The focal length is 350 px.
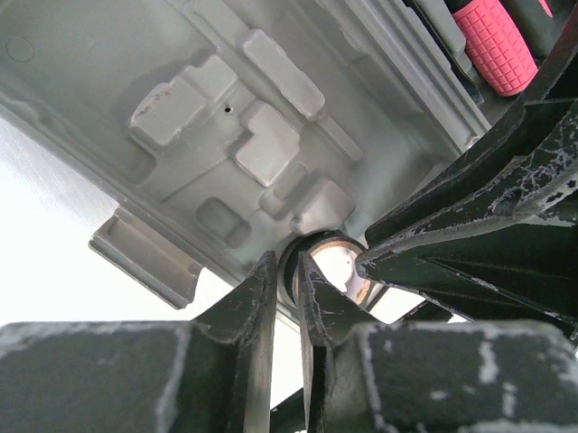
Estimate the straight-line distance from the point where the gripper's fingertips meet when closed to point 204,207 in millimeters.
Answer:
43

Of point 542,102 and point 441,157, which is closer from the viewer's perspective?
point 542,102

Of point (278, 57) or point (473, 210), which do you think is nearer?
point (473, 210)

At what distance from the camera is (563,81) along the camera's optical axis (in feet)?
0.304

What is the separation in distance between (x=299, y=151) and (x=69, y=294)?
120mm

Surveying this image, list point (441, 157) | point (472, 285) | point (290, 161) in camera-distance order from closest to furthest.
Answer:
point (472, 285), point (290, 161), point (441, 157)

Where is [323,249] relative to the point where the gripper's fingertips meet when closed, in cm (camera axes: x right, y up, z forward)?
(1.6, 0.4, 0.7)

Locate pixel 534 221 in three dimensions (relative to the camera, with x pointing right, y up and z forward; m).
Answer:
(0.064, -0.001, 0.091)

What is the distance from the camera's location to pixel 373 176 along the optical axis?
18.0 cm

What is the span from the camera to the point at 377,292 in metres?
0.180

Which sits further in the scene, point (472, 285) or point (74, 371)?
point (472, 285)

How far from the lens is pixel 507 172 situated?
9.9cm

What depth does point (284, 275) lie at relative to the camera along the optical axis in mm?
161

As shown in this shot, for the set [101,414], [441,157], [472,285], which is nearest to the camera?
[101,414]

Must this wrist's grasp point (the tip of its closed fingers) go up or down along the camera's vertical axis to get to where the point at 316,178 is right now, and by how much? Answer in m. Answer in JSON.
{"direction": "up", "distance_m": 0.037}

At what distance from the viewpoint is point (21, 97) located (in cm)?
12.3

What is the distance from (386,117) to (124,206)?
12.7cm

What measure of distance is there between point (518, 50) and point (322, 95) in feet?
0.331

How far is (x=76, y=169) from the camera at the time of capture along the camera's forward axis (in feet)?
0.405

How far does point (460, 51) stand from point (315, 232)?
0.366 feet

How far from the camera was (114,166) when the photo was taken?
0.141m

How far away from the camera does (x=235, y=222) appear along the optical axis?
0.159 meters

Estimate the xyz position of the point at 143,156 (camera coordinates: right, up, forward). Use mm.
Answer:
(-60, 25, 143)

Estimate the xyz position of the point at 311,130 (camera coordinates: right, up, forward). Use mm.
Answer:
(9, 40, 161)

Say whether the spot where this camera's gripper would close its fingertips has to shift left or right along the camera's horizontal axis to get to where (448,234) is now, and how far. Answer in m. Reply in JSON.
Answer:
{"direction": "right", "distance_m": 0.053}

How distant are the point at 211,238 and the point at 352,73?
101 millimetres

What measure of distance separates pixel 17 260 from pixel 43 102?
6.5 centimetres
